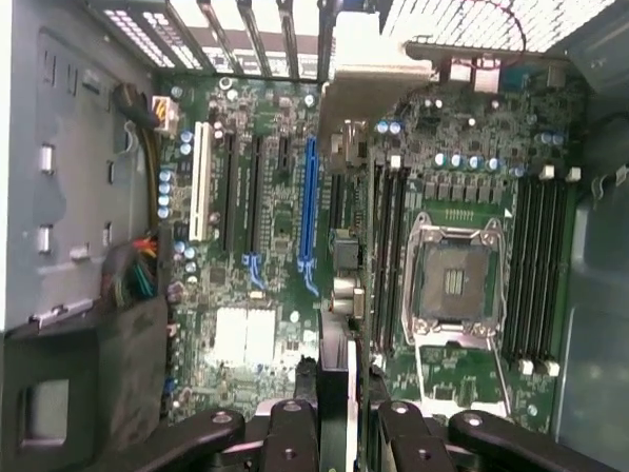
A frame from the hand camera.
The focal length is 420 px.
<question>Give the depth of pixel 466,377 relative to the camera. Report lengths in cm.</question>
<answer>32.4 centimeters</answer>
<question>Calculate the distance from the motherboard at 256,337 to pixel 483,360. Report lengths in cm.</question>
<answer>17.9 centimeters</answer>
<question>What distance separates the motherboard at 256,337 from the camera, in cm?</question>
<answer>31.6 centimeters</answer>
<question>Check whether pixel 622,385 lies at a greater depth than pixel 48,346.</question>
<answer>yes</answer>
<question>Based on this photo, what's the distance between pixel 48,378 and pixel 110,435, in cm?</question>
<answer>5.8 centimeters</answer>
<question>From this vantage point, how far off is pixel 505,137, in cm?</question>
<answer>31.7 centimeters</answer>
